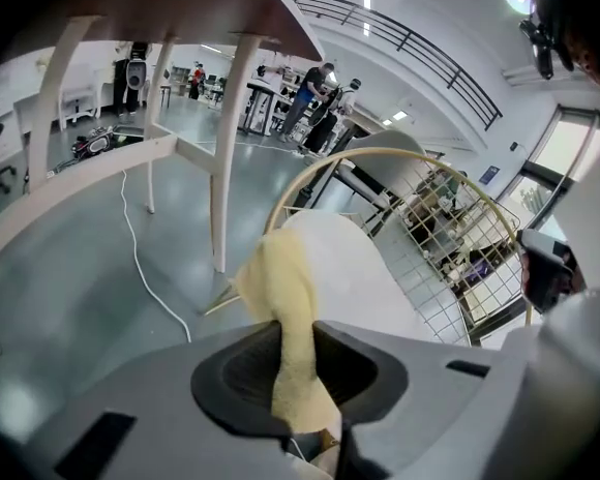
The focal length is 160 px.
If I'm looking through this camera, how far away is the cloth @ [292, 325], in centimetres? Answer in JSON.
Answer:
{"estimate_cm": 9.0}
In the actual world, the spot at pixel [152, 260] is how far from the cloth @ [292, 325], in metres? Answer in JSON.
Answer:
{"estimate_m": 0.673}
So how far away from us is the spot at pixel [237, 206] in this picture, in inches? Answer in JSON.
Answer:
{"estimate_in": 35.6}
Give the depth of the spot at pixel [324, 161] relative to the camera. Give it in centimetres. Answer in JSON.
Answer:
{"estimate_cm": 28.8}
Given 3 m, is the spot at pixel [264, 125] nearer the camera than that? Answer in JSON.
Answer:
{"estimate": true}
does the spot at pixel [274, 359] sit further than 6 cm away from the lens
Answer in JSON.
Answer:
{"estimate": true}
